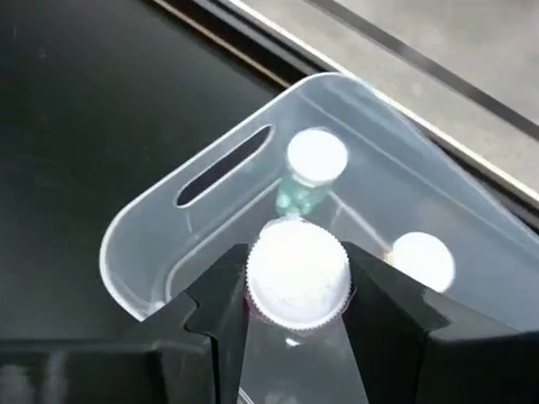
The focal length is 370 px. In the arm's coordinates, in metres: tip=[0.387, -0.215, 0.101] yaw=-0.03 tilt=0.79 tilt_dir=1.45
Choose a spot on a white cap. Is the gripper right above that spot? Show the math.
White cap: pixel (298, 264)
Spot straight below the gripper: (301, 261)
Error right in the image ≈ -0.005 m
Error up in the image ≈ -0.007 m
Image right, in the arm's axes = (cos(yaw), sin(yaw)) = (cos(-0.03), sin(-0.03)) = (1.000, -0.030)
Image up, in the arm's axes = (-sin(yaw), cos(yaw)) = (0.030, 1.000)
Move = error right × image right + error up × image up = -0.005 × (1.000, -0.030) + (-0.007) × (0.030, 1.000) = (-0.005, -0.007) m
New position = tip + move = (0.387, -0.215) + (-0.005, -0.007) = (0.382, -0.222) m
Length of the move = √((-0.005)² + (-0.007)²) = 0.009 m
Lined up (within 0.02 m)? 0.009 < 0.02, so yes
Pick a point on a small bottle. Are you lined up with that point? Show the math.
Small bottle: pixel (316, 147)
Spot straight below the gripper: (301, 261)
Error right in the image ≈ 0.015 m
Error up in the image ≈ 0.062 m
Image right, in the arm's axes = (cos(yaw), sin(yaw)) = (cos(-0.03), sin(-0.03)) = (1.000, -0.030)
Image up, in the arm's axes = (-sin(yaw), cos(yaw)) = (0.030, 1.000)
Move = error right × image right + error up × image up = 0.015 × (1.000, -0.030) + 0.062 × (0.030, 1.000) = (0.017, 0.062) m
New position = tip + move = (0.387, -0.215) + (0.017, 0.062) = (0.404, -0.153) m
Length of the move = √(0.017² + 0.062²) = 0.064 m
Lined up (within 0.02 m)? 0.064 ≥ 0.02, so no
